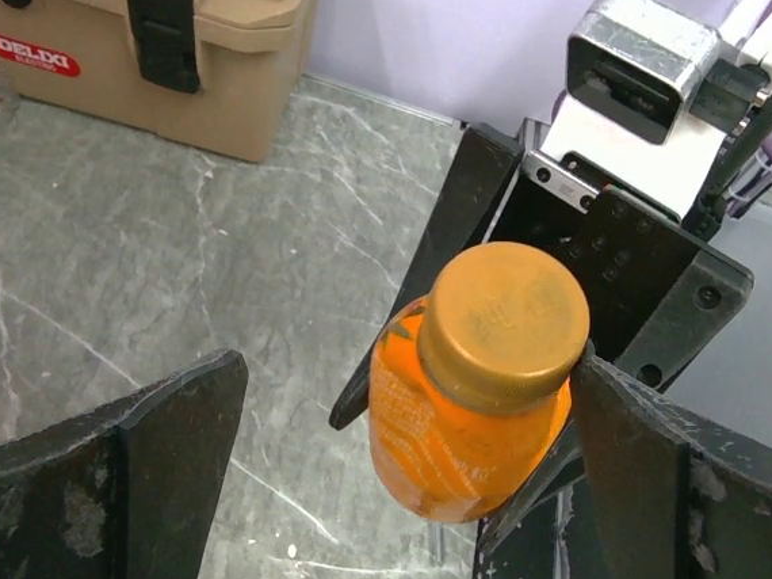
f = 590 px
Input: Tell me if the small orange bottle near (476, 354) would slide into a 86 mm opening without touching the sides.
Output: Yes.
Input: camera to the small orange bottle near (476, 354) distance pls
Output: 13.3 cm.
